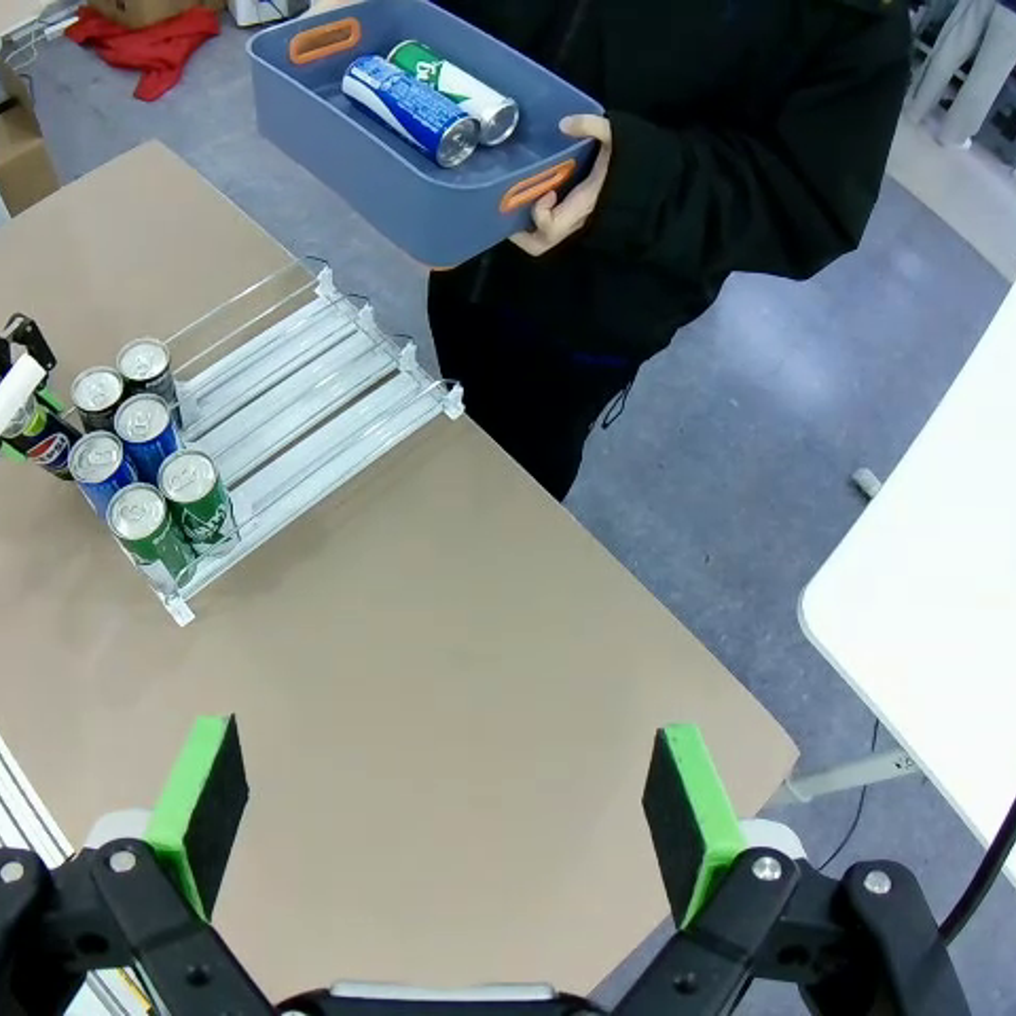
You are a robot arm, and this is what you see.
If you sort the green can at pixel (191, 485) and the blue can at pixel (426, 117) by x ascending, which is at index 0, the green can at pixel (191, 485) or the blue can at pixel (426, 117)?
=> the green can
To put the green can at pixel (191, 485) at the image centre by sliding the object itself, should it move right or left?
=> right
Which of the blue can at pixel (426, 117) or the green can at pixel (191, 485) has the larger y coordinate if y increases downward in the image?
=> the green can
